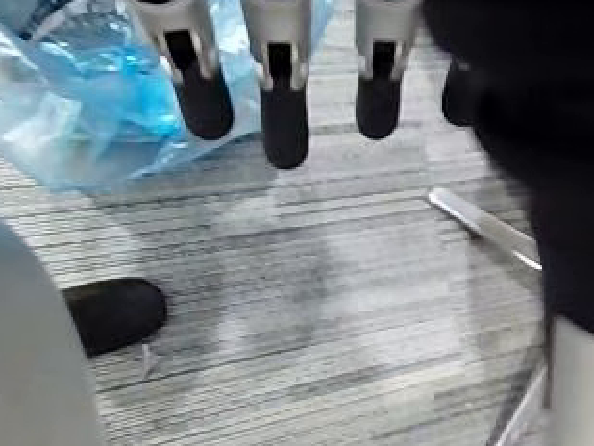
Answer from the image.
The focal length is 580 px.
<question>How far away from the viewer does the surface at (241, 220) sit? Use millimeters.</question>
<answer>602 millimeters, roughly.</answer>
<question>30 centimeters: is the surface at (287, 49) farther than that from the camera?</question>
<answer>No</answer>
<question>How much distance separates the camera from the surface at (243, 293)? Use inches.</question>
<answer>23.3 inches from the camera.</answer>
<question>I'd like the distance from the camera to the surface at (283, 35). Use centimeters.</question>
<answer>14.7 centimeters.</answer>
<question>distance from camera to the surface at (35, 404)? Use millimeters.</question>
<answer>Maybe 146 millimeters.</answer>
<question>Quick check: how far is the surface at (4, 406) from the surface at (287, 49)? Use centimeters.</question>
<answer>About 10.9 centimeters, straight-line.</answer>
